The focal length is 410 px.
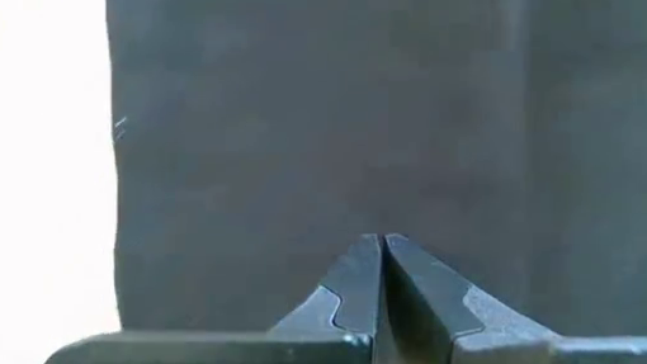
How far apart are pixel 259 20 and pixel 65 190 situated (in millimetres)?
82

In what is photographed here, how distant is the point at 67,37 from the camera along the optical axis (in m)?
0.130

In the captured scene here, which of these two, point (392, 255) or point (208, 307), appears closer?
point (392, 255)

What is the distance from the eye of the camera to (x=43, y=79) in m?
0.132

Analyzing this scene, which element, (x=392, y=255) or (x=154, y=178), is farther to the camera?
(x=154, y=178)

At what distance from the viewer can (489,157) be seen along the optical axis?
0.105 m

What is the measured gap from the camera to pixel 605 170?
102 millimetres

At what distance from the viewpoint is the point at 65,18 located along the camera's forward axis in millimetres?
130

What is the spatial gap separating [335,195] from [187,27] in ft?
0.209

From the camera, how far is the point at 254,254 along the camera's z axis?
10.9cm

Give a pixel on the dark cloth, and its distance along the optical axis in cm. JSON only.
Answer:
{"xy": [340, 114], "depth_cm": 10.7}

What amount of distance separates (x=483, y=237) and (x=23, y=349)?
0.148m

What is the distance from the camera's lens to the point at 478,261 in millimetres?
105

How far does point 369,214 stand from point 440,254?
0.021 metres

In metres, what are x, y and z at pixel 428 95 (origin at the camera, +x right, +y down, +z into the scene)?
(0.027, -0.022, 0.105)

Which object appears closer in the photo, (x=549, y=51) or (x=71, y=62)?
(x=549, y=51)

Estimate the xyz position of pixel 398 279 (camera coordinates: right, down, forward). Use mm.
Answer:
(15, 19, 79)

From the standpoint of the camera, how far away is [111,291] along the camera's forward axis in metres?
0.129
